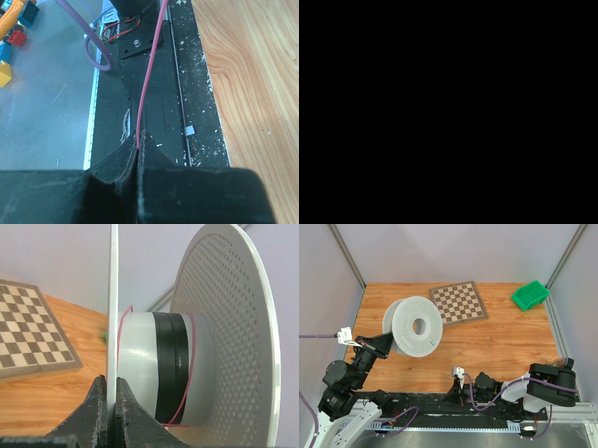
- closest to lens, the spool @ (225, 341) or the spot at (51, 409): The spool @ (225, 341)
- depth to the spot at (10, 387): 547 millimetres
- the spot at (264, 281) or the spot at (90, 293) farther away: The spot at (90, 293)
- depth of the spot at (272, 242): 961 millimetres
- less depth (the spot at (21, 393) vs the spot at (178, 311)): The spot at (178, 311)
